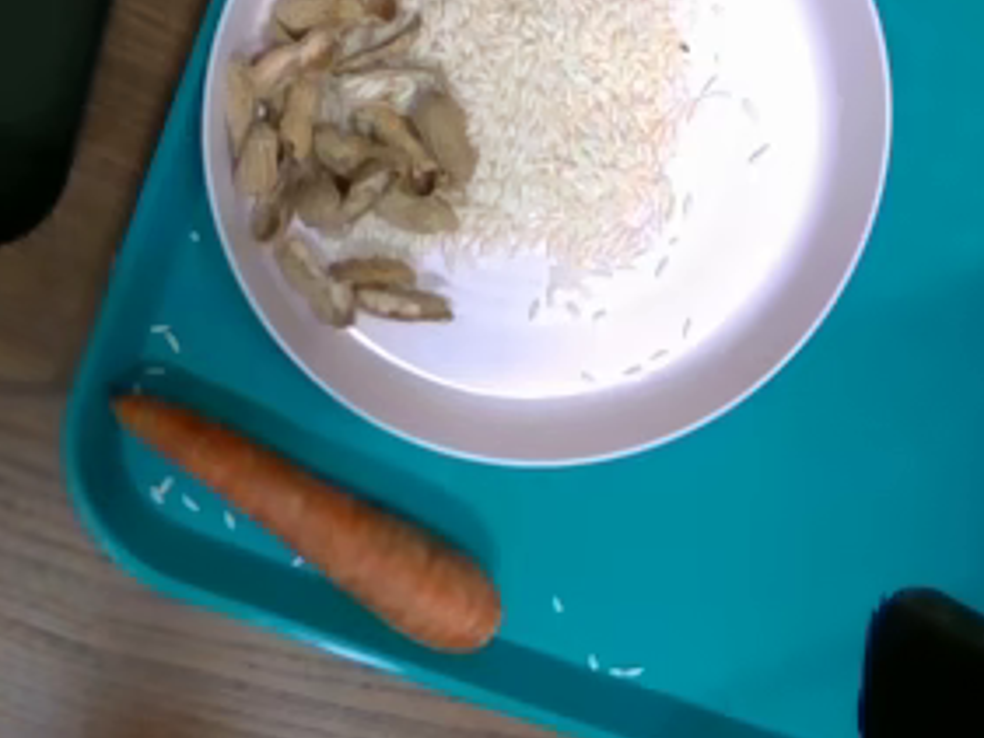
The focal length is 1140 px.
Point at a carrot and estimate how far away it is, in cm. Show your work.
Pixel: (407, 575)
Opposite edges: (134, 395), (492, 633)
Apparent size = √((492 - 134)² + (633 - 395)²) = 430 px
Physical size ≈ 12.3 cm
Depth = focal length × physical size / apparent size = 1140 × 12.3 / 430 = 32.6 cm
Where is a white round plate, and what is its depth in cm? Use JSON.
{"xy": [586, 365], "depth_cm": 33.5}
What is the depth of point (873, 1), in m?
0.30
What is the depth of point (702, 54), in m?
0.32
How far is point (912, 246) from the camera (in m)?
0.34
